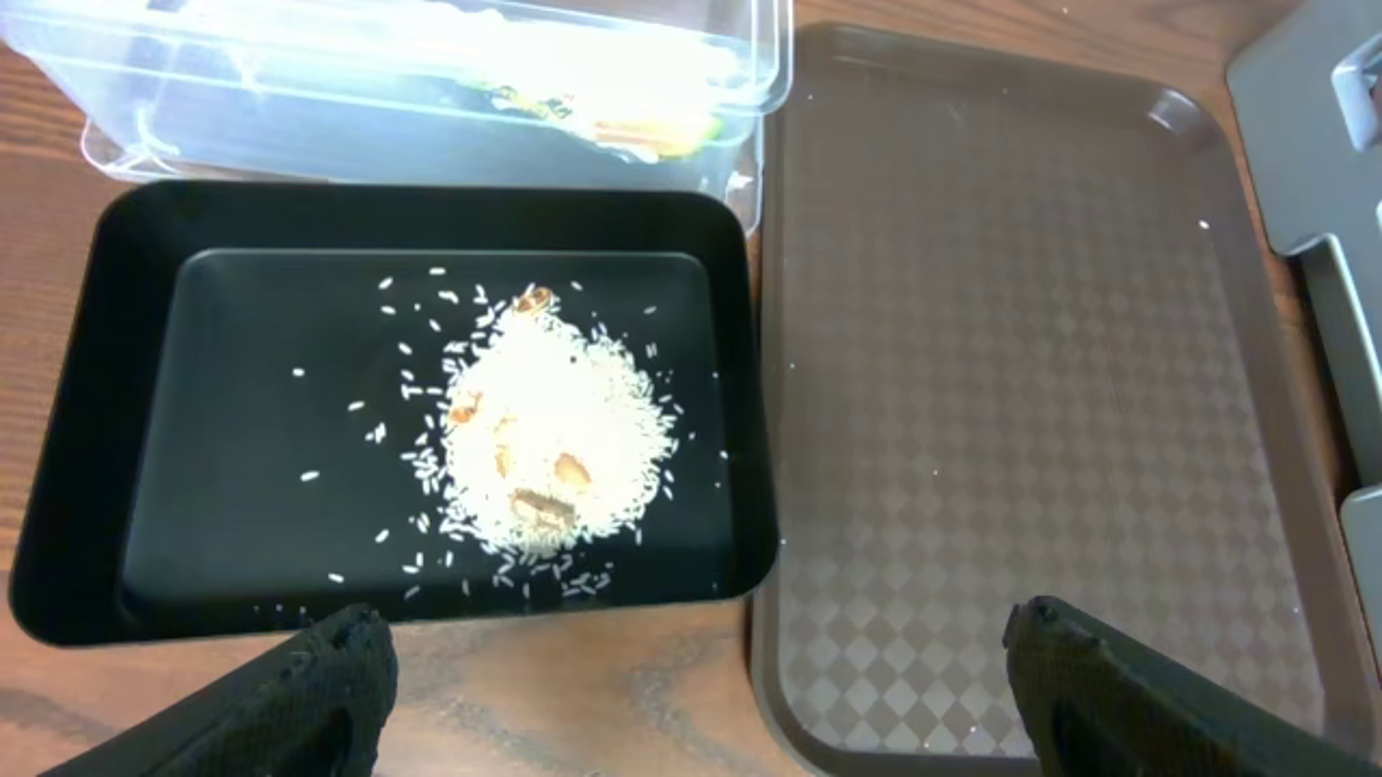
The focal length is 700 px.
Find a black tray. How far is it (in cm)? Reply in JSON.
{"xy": [184, 542], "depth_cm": 28.2}
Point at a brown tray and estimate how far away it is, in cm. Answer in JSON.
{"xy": [1039, 428], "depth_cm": 36.2}
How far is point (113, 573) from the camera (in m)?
0.27
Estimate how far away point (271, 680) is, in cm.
7.0
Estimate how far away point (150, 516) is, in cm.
28.3
